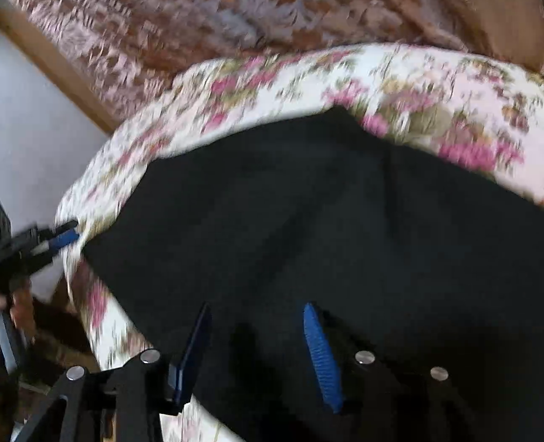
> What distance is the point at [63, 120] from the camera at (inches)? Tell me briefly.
I'd say 47.0 inches.
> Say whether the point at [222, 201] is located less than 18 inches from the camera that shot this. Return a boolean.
true
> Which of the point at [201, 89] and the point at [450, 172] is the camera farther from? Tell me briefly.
I'd go with the point at [201, 89].
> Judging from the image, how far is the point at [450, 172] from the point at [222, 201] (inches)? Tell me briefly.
Close to 7.2 inches.
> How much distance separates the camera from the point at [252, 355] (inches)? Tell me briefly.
5.5 inches or so.
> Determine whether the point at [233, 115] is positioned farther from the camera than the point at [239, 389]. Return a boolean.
true
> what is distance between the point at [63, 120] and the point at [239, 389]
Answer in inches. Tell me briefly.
Roughly 73.7 inches in a straight line.
